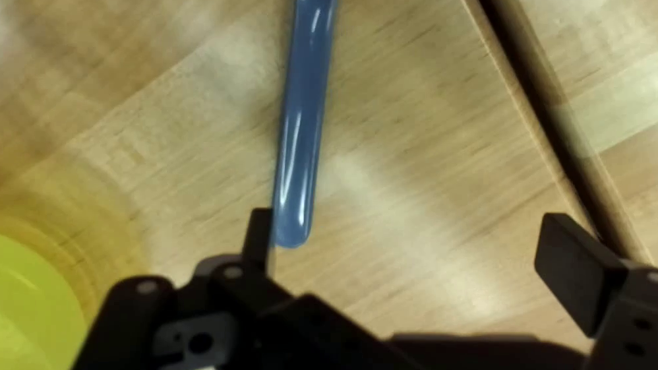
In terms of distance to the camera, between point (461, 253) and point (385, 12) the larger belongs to point (461, 253).
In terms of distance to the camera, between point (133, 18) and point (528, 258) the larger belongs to point (528, 258).
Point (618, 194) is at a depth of two hundred four millimetres.
